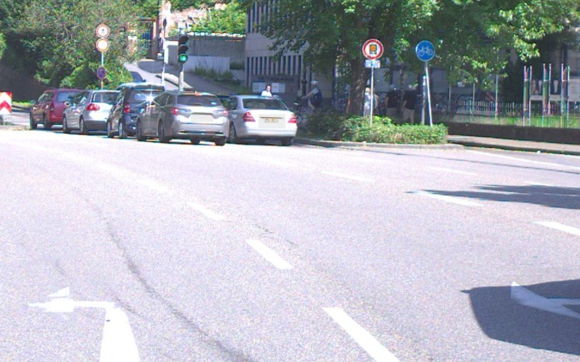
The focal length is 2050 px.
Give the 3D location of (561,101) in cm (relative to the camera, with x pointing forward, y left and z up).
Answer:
(7438, -977, 284)

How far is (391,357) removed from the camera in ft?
38.3

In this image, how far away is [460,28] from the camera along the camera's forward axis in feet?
209

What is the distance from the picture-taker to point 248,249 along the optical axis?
18.9 m

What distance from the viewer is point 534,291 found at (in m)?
15.3

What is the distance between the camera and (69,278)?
16274 millimetres

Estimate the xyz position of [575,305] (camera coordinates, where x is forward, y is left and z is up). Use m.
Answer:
(14.44, -1.98, -0.86)

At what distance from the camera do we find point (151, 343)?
12121 mm

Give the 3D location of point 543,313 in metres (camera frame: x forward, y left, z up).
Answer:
(13.96, -1.70, -0.88)

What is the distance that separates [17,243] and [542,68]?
5603cm

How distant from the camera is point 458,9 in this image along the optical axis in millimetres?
61993

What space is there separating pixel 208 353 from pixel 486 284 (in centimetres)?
463

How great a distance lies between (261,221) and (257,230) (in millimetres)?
1266

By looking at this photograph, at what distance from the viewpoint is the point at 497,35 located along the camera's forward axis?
210ft

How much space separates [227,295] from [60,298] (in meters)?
1.24

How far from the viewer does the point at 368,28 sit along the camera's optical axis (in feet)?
200

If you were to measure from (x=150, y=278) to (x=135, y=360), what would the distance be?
4839 millimetres

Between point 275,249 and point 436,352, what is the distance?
7.21m
